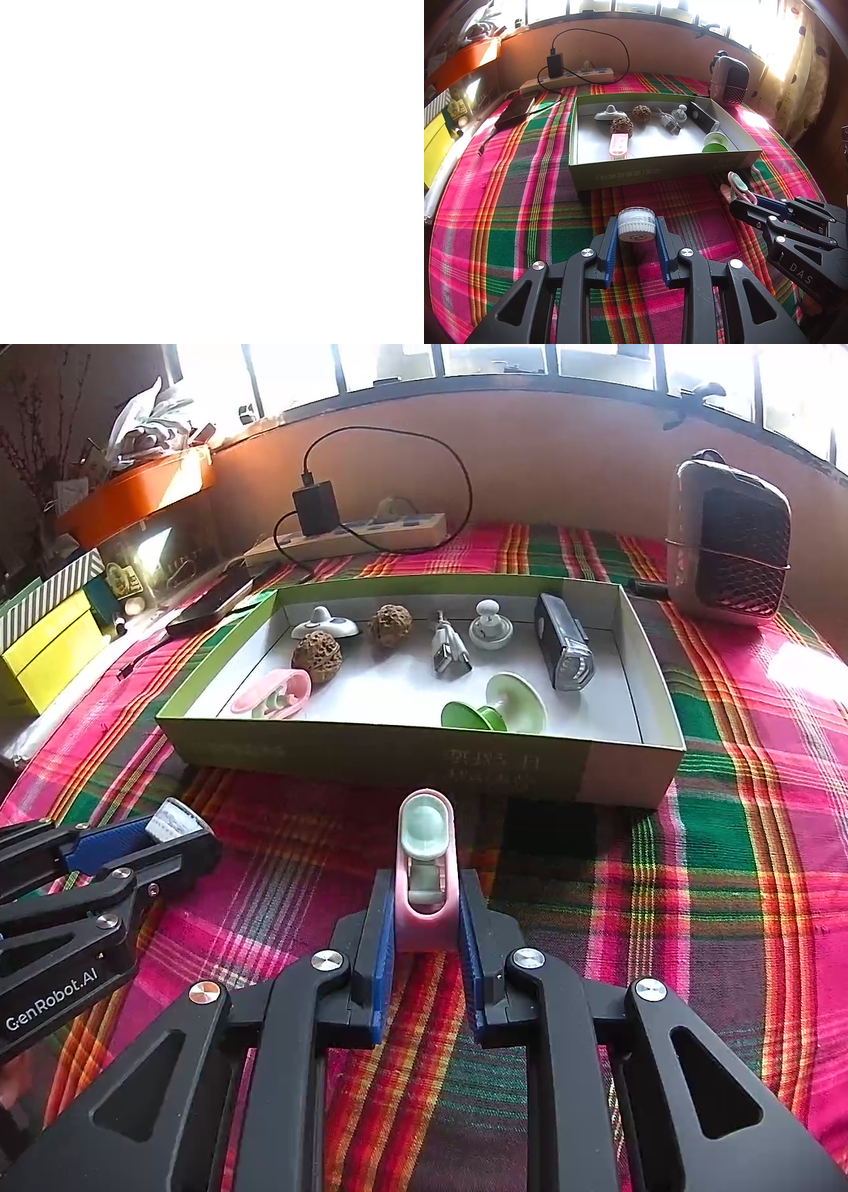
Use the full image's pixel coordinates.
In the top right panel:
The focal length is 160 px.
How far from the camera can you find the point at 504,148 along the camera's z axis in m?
0.181

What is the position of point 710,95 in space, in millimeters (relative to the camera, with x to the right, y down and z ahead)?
(180, -206, 331)

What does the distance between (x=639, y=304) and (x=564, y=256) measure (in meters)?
0.069

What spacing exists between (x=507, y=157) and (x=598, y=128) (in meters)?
0.138

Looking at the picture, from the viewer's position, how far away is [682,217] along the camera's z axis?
0.144 meters

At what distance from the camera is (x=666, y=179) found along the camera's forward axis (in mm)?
167

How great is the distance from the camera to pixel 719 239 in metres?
0.131

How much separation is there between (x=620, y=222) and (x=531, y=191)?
106 millimetres

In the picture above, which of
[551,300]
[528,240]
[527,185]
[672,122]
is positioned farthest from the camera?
[672,122]

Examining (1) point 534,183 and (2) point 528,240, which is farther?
(1) point 534,183

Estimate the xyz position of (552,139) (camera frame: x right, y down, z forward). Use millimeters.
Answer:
(-113, -55, 197)

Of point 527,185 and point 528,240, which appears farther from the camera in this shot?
point 527,185

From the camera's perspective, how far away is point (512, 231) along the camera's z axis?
4.52 inches

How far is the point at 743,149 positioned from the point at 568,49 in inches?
20.98

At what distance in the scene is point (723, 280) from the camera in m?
0.061

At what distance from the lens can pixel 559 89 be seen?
329 millimetres

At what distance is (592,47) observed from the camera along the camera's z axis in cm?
36.5

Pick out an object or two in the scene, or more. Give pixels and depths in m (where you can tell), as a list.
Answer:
- dark tablet (516,111): 0.228 m
- power strip (567,79): 0.325 m
- small clear jar (636,230)
